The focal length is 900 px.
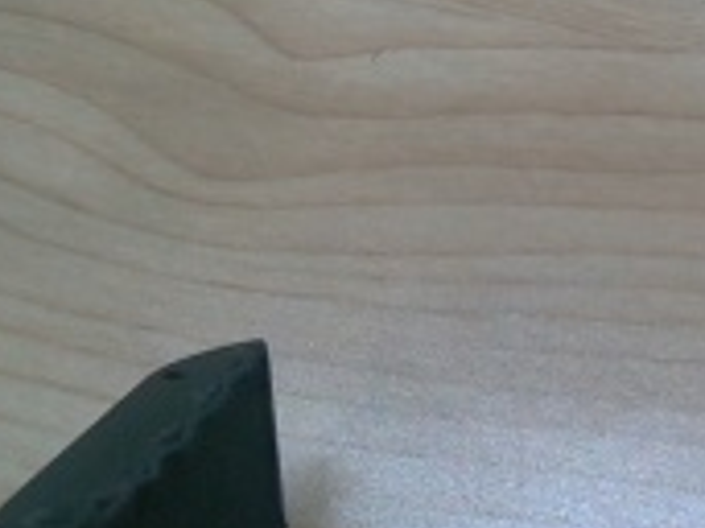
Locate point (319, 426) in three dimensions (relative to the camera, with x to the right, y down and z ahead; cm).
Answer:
(-0.4, 2.0, 11.3)

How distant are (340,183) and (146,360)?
3.6 centimetres

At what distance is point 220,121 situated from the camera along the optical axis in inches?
5.62

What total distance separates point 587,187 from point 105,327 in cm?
6.7

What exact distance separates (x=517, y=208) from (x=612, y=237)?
0.01 meters

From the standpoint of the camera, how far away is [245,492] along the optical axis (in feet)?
0.27

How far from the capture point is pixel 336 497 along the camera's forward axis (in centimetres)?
10.7

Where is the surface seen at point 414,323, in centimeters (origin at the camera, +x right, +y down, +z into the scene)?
(0.8, 0.8, 11.8)

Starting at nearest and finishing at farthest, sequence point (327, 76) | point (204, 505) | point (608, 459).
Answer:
1. point (204, 505)
2. point (608, 459)
3. point (327, 76)

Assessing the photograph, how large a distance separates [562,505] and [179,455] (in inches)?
1.88

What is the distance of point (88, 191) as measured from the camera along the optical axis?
14.0 cm

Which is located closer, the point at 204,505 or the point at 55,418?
the point at 204,505

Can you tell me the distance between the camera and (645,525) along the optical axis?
97 millimetres

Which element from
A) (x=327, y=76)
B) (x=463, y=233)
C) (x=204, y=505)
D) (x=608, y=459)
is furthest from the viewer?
(x=327, y=76)

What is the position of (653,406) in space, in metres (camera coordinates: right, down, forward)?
(0.037, 0.017, 0.105)

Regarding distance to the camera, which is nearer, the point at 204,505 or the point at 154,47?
the point at 204,505

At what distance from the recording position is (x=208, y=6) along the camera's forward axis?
15.7 cm

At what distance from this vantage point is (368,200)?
0.426 ft

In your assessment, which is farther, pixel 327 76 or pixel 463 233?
pixel 327 76

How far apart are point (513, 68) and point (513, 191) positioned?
0.077 ft

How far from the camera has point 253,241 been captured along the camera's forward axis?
130 mm

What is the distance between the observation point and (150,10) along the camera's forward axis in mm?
159
